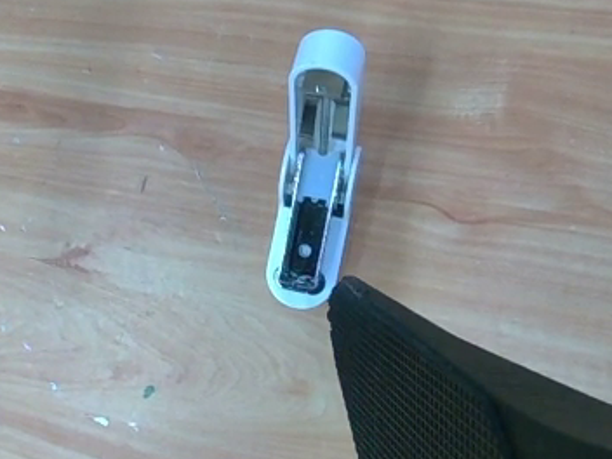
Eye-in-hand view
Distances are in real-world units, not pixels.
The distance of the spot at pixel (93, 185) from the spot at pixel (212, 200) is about 5 cm.
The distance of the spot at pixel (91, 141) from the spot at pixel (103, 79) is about 3 cm.
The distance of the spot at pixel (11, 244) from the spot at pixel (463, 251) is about 19 cm.
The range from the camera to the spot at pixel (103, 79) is 32 cm.
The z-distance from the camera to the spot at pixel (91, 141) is 32 cm.
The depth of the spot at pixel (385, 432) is 12 cm.
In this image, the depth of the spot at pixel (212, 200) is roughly 31 cm.
